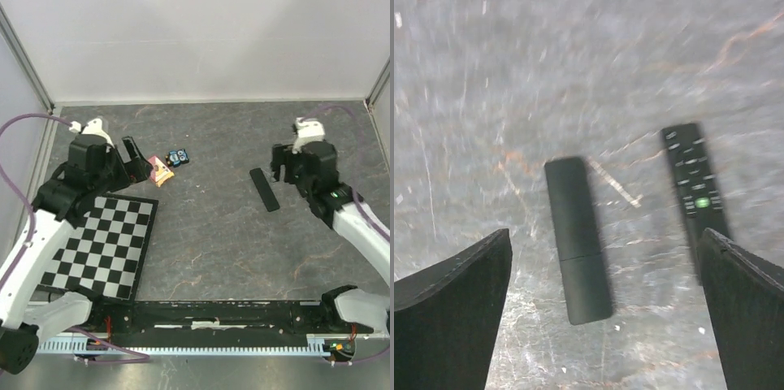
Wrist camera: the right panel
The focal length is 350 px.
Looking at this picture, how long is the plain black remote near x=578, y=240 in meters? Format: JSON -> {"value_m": 0.149}
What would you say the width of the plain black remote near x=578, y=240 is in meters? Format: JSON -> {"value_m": 0.040}
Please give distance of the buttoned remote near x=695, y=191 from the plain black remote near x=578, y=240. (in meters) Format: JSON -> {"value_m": 0.114}
